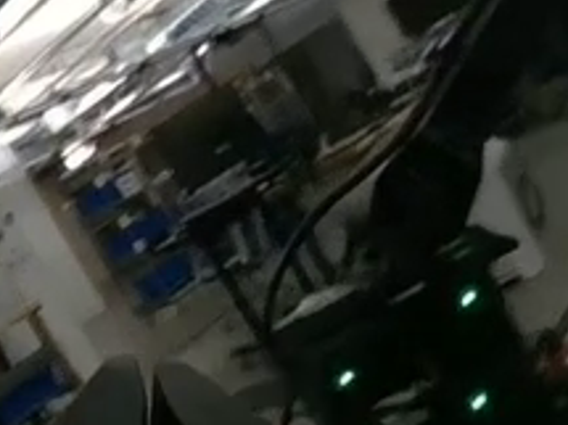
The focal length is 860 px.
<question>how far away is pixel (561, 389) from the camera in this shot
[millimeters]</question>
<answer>About 562 millimeters from the camera.</answer>
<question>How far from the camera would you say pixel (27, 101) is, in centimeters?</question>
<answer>Pixel (27, 101) sits about 515.0 centimeters away.</answer>
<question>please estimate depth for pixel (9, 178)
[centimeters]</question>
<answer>It's roughly 512.1 centimeters from the lens.</answer>
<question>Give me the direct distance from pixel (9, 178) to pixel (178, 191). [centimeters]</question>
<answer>About 106.8 centimeters.</answer>
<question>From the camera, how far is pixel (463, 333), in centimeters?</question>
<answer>I'd say 52.5 centimeters.</answer>
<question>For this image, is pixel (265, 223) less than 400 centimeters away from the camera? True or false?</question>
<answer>false</answer>
